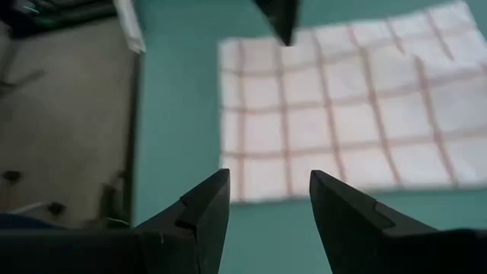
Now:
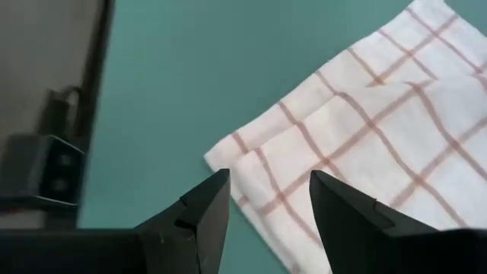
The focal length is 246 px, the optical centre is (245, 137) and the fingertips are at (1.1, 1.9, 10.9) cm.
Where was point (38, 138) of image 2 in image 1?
[99, 220]
